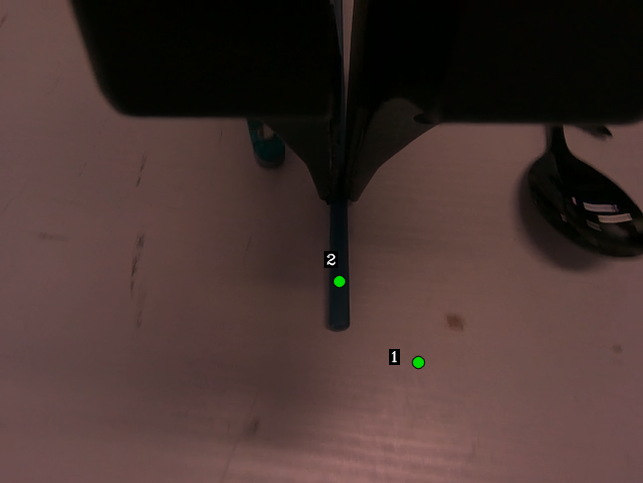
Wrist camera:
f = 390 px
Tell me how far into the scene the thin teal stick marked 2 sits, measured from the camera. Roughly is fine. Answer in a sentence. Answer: Its depth is about 5in.
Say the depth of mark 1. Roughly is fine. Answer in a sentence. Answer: I'd estimate 5in.
